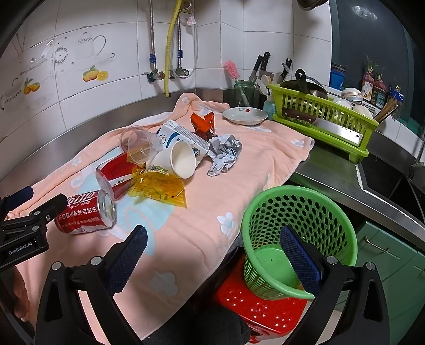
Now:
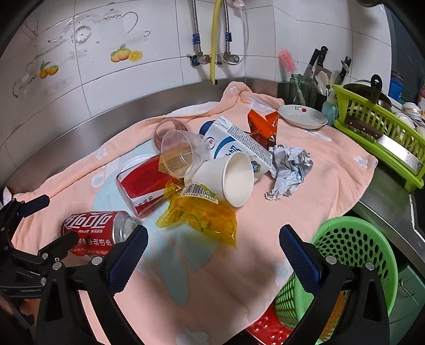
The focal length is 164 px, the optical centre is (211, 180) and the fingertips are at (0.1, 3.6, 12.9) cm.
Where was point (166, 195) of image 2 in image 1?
[132, 179]
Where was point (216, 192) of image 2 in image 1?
[167, 169]
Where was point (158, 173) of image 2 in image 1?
[126, 164]
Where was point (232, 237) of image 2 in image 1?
[183, 201]
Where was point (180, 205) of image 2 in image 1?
[143, 180]
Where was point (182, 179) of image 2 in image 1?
[144, 165]
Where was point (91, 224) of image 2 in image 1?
[80, 200]
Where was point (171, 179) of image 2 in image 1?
[136, 166]
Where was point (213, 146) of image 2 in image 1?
[165, 141]
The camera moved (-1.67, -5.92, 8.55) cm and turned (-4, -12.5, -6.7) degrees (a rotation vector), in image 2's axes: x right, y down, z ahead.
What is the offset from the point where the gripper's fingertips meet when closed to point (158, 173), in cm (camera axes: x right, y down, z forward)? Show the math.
In image 1: (126, 164)
Lens distortion: too large to triangulate
Depth by eye ≈ 22.4 cm
Right of the camera ≈ -7.6 cm
Down from the camera ≈ -0.9 cm
Offset = (right, down, depth) - fingertips = (-7.6, -0.9, 22.4) - (0.1, 3.6, 12.9) = (-7.7, -4.5, 9.5) cm
Between the fingers? no
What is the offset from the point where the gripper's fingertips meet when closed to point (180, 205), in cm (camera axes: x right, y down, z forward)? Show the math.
In image 1: (143, 180)
Lens distortion: small
Corrected for the turn = (143, 180) rotated by (4, 12.5, 6.7) degrees = (183, 163)
Parallax in y = 163 - 205 = -42 px
Pixels from centre = 163 - 180 = -17 px
Depth = (focal length * move down - pixels from centre * move ahead) / parallax = (164 * (-5.92) - (-17) * 8.55) / (-42) = (-970.88 - (-145.35)) / (-42) = -825.53 / (-42) = 19.7 cm
Right of the camera ≈ -3.9 cm
Down from the camera ≈ 3.1 cm
Offset = (right, down, depth) - fingertips = (-3.9, 3.1, 19.7) - (0.1, 3.6, 12.9) = (-4.0, -0.5, 6.8) cm
Between the fingers? no
